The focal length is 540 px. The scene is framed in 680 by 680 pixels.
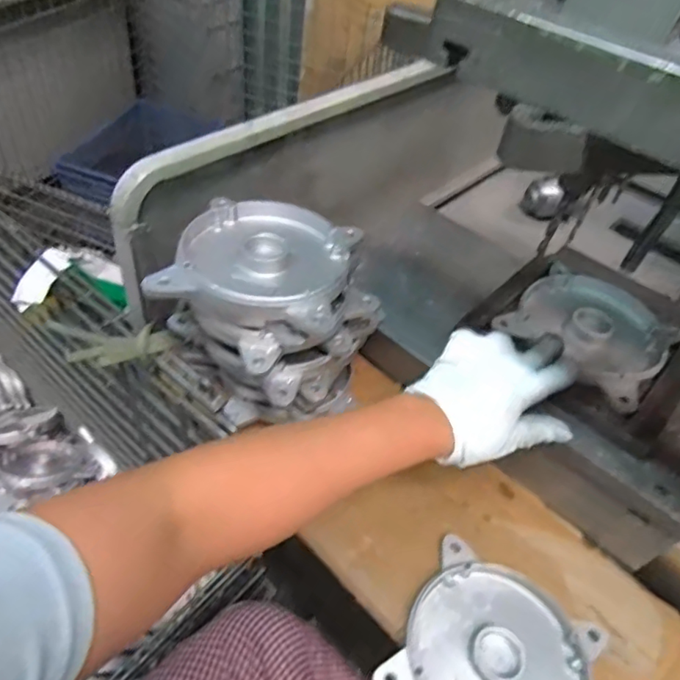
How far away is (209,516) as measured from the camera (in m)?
0.31

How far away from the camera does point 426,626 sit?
440mm

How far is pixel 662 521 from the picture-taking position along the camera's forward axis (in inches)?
18.07

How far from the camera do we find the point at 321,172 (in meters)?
0.69

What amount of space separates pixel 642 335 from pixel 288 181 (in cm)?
42.4

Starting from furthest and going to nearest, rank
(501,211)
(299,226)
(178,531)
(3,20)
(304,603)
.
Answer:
(3,20) → (304,603) → (501,211) → (299,226) → (178,531)

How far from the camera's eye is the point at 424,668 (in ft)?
1.38

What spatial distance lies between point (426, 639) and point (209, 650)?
0.23 meters

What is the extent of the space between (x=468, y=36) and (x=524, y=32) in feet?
0.11

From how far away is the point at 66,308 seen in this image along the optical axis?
0.58 metres

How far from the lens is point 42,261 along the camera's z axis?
1.891 ft

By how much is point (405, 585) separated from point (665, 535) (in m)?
0.22

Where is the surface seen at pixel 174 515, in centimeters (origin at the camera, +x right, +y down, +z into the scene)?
(-9.4, 9.9, 29.9)

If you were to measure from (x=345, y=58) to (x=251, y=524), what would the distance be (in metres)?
1.61

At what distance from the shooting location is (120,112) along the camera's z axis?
188.5 cm

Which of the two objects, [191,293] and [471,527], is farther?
[471,527]

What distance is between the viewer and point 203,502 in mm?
311

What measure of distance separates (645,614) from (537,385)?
0.23 metres

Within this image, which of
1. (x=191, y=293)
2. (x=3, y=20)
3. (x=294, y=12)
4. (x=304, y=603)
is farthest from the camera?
(x=294, y=12)

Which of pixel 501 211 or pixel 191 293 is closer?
pixel 191 293

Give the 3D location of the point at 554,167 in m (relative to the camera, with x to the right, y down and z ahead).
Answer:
(0.122, -0.099, 0.314)

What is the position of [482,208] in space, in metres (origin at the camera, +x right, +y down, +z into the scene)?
(0.269, -0.250, 1.031)

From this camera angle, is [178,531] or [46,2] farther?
[46,2]
